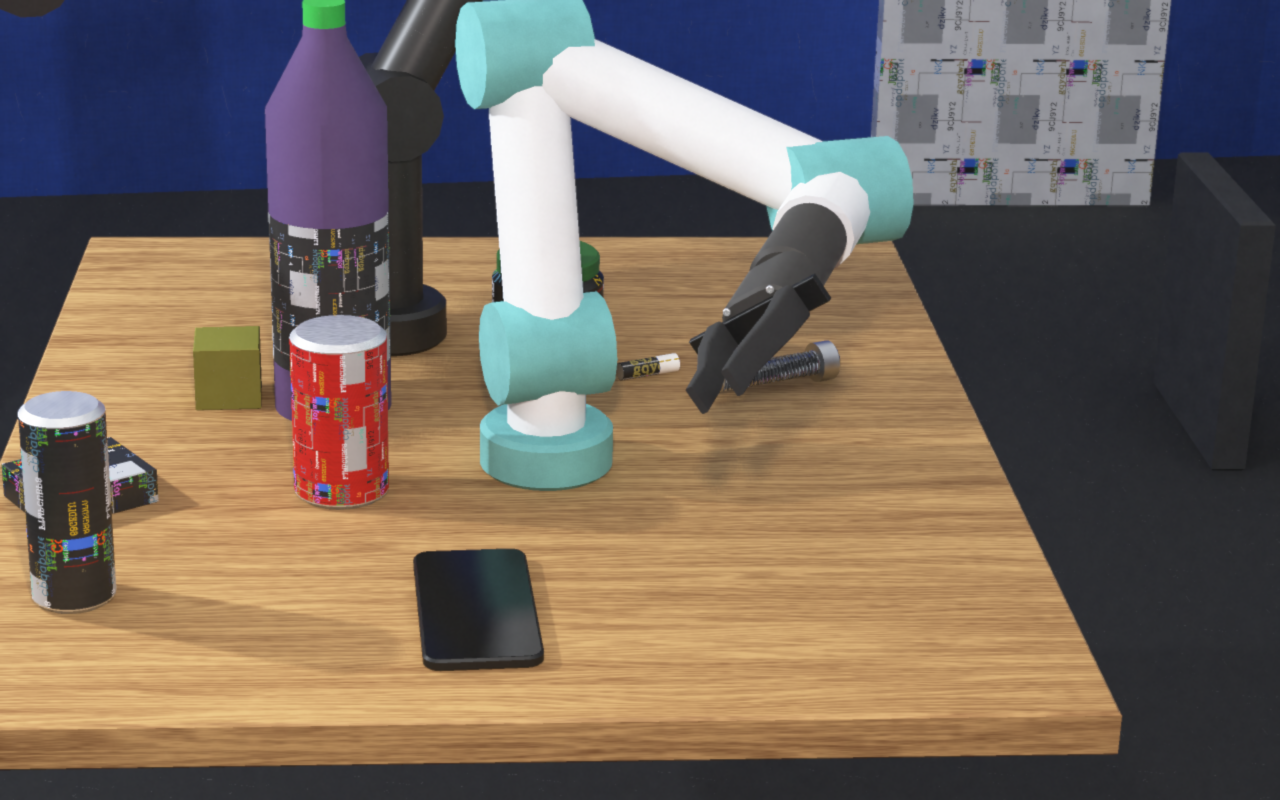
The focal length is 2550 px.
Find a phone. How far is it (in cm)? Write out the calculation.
Pixel: (476, 610)
Edges: (418, 612), (535, 606)
Apparent span = sqrt((535 - 418)**2 + (612 - 606)**2) = 117 px
Real span ~ 7.4 cm
Depth = focal length * real span / apparent span = 2550 * 7.4 / 117 = 161.3 cm
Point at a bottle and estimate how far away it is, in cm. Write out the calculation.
Pixel: (326, 190)
Edges: (268, 211), (388, 207)
Apparent span = sqrt((388 - 268)**2 + (211 - 207)**2) = 120 px
Real span ~ 8.7 cm
Depth = focal length * real span / apparent span = 2550 * 8.7 / 120 = 184.9 cm
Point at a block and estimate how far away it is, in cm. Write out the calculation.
Pixel: (227, 368)
Edges: (226, 327), (228, 409)
Apparent span = sqrt((228 - 226)**2 + (409 - 327)**2) = 82 px
Real span ~ 6.3 cm
Depth = focal length * real span / apparent span = 2550 * 6.3 / 82 = 195.9 cm
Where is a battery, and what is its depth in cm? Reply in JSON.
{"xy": [647, 366], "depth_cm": 200.0}
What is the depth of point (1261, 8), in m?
4.722
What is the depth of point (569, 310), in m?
1.786
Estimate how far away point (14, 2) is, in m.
1.897
